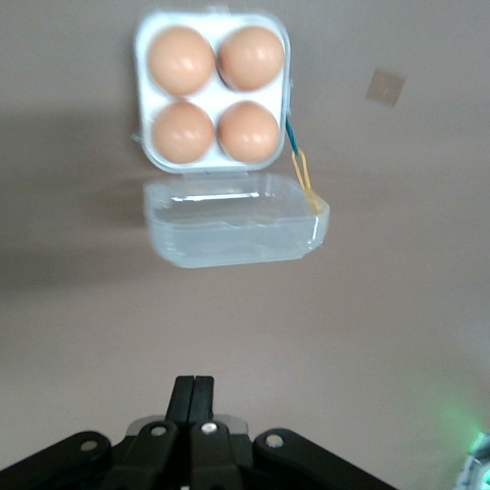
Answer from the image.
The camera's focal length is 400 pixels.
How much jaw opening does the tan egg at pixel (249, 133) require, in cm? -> 4.0 cm
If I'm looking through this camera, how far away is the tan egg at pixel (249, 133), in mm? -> 260 mm
